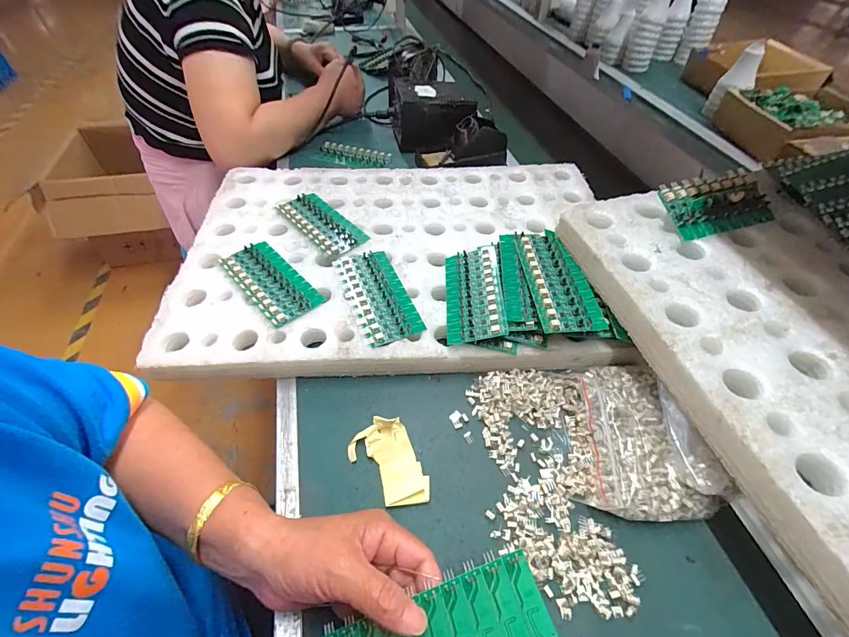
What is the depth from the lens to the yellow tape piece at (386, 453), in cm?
34.5
